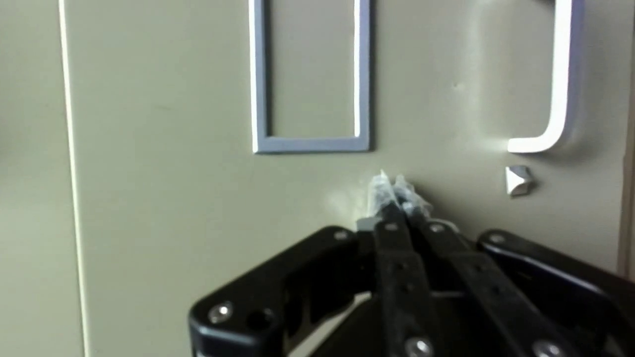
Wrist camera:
From where this photo was taken, how far away is the spot at pixel (125, 215)?

182 mm

From where this photo was taken, how far away is the spot at pixel (201, 27)?

180 mm

From where this photo was taken, how far away is the spot at pixel (262, 46)?

182 mm

